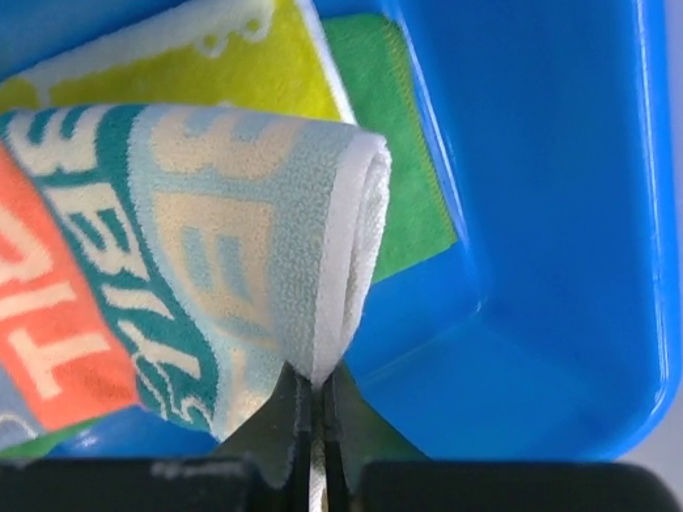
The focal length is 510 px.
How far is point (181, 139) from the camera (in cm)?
13.8
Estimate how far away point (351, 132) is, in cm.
11.8
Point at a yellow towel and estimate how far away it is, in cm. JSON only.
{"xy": [245, 45], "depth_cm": 22.3}
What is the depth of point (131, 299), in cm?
18.4
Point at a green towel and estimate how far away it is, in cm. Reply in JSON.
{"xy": [367, 45], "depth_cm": 24.6}
